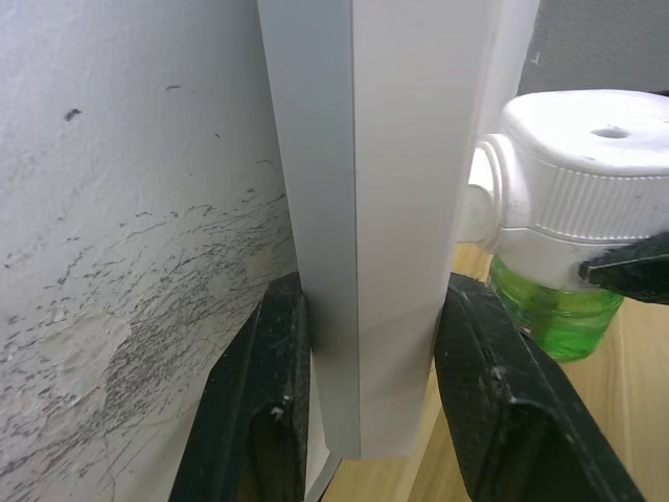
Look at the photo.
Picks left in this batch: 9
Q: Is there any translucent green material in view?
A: Yes, on the right
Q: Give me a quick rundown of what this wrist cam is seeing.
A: Two black gripper fingers are on either side of a long white rectangular piece in the middle of the view. To the left is a white surface covered in dark scuffs, and to the right is a white plastic item with a translucent green lower part. A wood-look surface shows below, with a patch of grey at the top right.
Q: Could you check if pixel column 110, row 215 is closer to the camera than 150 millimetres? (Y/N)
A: Y
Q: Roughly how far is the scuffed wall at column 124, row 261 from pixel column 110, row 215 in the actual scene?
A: About 10 millimetres
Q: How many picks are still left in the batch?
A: 9 picks
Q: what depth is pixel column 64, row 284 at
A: About 68 millimetres
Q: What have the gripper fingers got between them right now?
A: A long white rectangular bar or box
